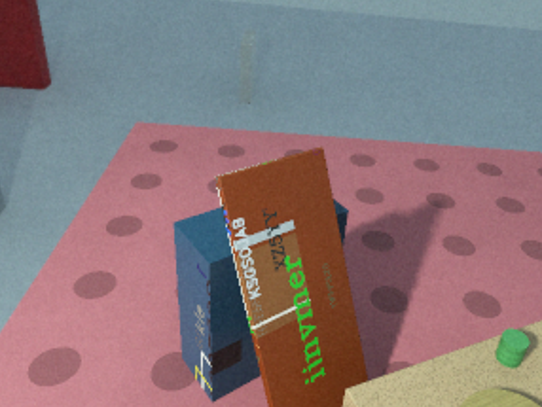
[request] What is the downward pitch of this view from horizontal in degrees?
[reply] 34°
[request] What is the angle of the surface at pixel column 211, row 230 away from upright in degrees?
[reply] 90°
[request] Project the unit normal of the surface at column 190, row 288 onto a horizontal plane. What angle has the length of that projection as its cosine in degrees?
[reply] 0°
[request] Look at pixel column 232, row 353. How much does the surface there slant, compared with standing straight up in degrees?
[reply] 0°
